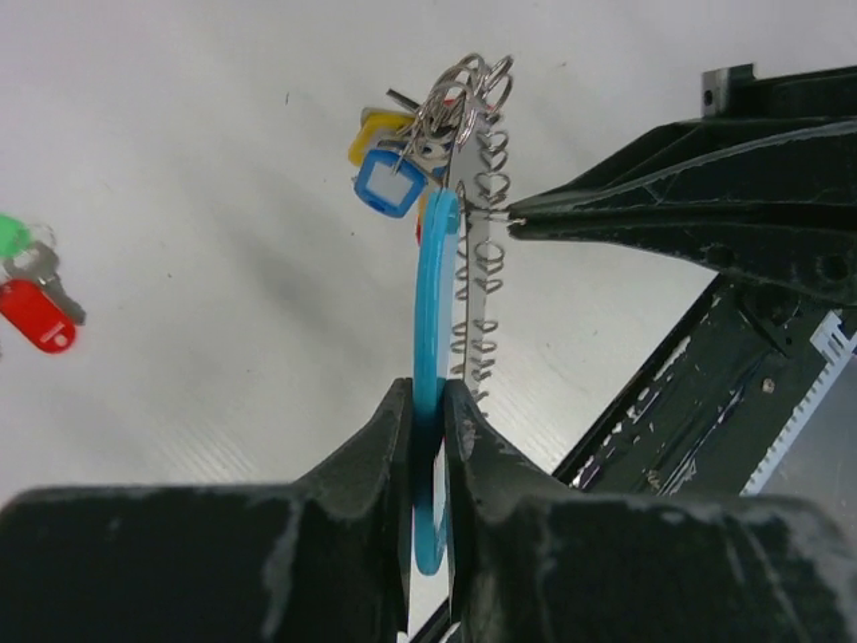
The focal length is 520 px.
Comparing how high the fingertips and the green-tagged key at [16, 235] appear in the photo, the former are lower.
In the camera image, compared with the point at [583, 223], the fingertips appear lower.
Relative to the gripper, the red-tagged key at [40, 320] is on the left.
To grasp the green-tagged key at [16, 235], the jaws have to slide left.
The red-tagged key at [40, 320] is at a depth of 28.6 cm.
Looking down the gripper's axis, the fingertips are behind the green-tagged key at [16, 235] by 14.0 cm.
